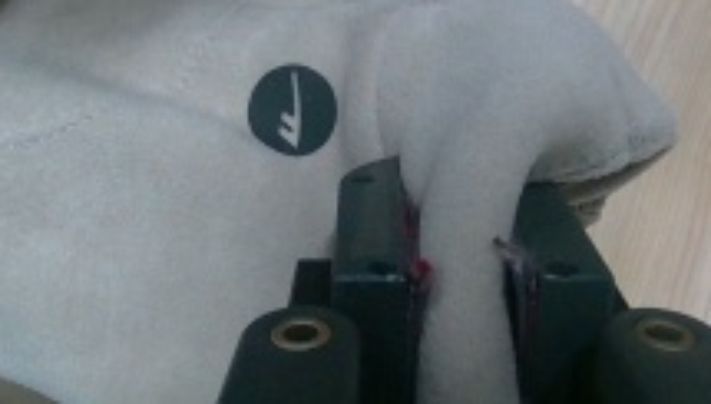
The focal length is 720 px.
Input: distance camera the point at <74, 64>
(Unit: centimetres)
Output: 11.7
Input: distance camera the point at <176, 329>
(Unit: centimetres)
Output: 10.3
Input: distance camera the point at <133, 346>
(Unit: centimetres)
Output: 10.2
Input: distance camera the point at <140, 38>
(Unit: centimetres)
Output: 12.1
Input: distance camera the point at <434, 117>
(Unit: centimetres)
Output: 9.9
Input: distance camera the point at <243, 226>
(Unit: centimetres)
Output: 10.9
